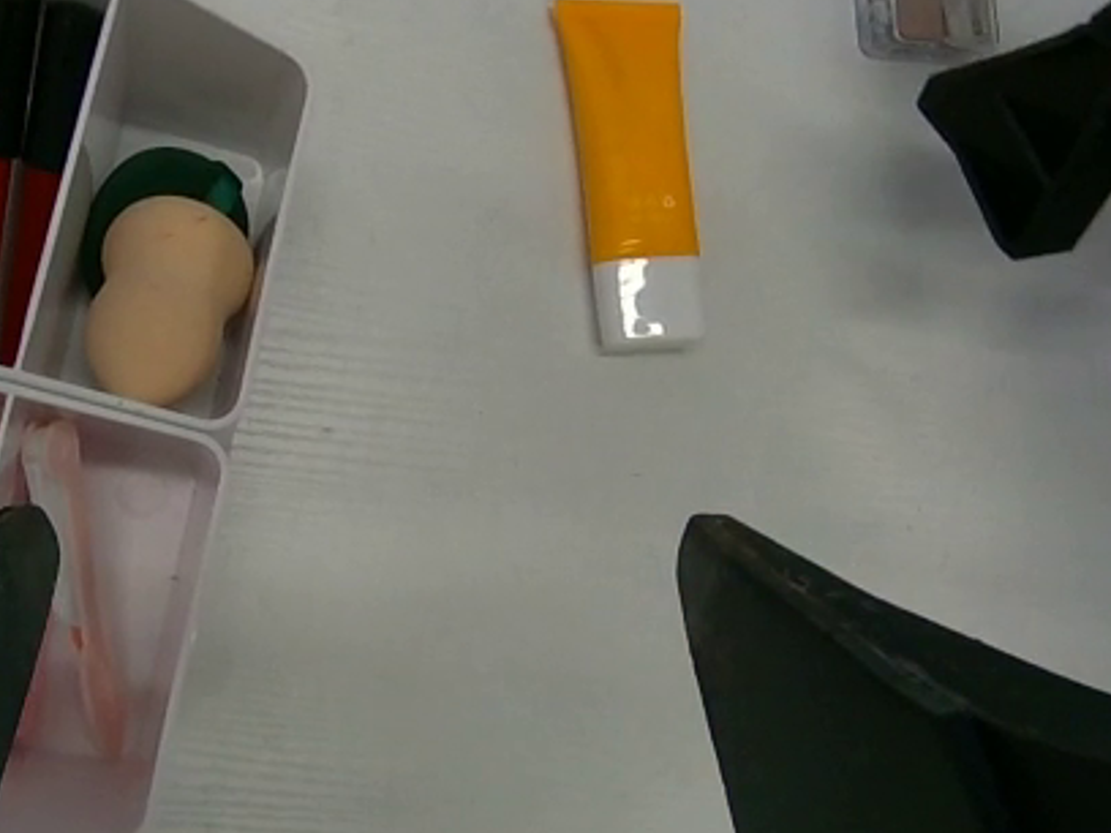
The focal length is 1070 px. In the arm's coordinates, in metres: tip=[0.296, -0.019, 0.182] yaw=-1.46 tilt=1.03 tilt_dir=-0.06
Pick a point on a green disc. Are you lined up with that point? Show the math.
Green disc: pixel (194, 183)
Going straight down, the gripper lands at: (230, 534)
Gap right in the image ≈ -0.016 m
Gap up in the image ≈ 0.091 m
Image right, in the arm's axes = (cos(yaw), sin(yaw)) = (cos(-1.46), sin(-1.46)) = (0.111, -0.994)
Image up, in the arm's axes = (-sin(yaw), cos(yaw)) = (0.994, 0.111)
Move = gap right × image right + gap up × image up = -0.016 × (0.111, -0.994) + 0.091 × (0.994, 0.111) = (0.089, 0.026) m
Goal = tip + move = (0.296, -0.019) + (0.089, 0.026) = (0.385, 0.007) m
Distance to move = √(0.089² + 0.026²) = 0.093 m
Lined up (within 0.02 m)? 0.093 ≥ 0.02, so no
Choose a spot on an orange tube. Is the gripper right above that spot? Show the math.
Orange tube: pixel (630, 175)
Going straight down, the gripper lands at: (230, 534)
Gap right in the image ≈ 0.119 m
Gap up in the image ≈ 0.112 m
Image right, in the arm's axes = (cos(yaw), sin(yaw)) = (cos(-1.46), sin(-1.46)) = (0.111, -0.994)
Image up, in the arm's axes = (-sin(yaw), cos(yaw)) = (0.994, 0.111)
Move = gap right × image right + gap up × image up = 0.119 × (0.111, -0.994) + 0.112 × (0.994, 0.111) = (0.125, -0.106) m
Goal = tip + move = (0.296, -0.019) + (0.125, -0.106) = (0.421, -0.125) m
Distance to move = √(0.125² + (-0.106)²) = 0.164 m
Lined up (within 0.02 m)? 0.164 ≥ 0.02, so no
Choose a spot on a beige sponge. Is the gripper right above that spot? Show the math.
Beige sponge: pixel (164, 298)
Going straight down, the gripper lands at: (230, 534)
Gap right in the image ≈ -0.024 m
Gap up in the image ≈ 0.054 m
Image right, in the arm's axes = (cos(yaw), sin(yaw)) = (cos(-1.46), sin(-1.46)) = (0.111, -0.994)
Image up, in the arm's axes = (-sin(yaw), cos(yaw)) = (0.994, 0.111)
Move = gap right × image right + gap up × image up = -0.024 × (0.111, -0.994) + 0.054 × (0.994, 0.111) = (0.051, 0.030) m
Goal = tip + move = (0.296, -0.019) + (0.051, 0.030) = (0.347, 0.011) m
Distance to move = √(0.051² + 0.030²) = 0.059 m
Lined up (within 0.02 m)? 0.059 ≥ 0.02, so no
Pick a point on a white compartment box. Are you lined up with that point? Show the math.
White compartment box: pixel (243, 80)
Going straight down, the gripper lands at: (230, 534)
Gap right in the image ≈ -0.006 m
Gap up in the image ≈ 0.113 m
Image right, in the arm's axes = (cos(yaw), sin(yaw)) = (cos(-1.46), sin(-1.46)) = (0.111, -0.994)
Image up, in the arm's axes = (-sin(yaw), cos(yaw)) = (0.994, 0.111)
Move = gap right × image right + gap up × image up = -0.006 × (0.111, -0.994) + 0.113 × (0.994, 0.111) = (0.112, 0.019) m
Goal = tip + move = (0.296, -0.019) + (0.112, 0.019) = (0.408, 0.000) m
Distance to move = √(0.112² + 0.019²) = 0.114 m
Lined up (within 0.02 m)? 0.114 ≥ 0.02, so no
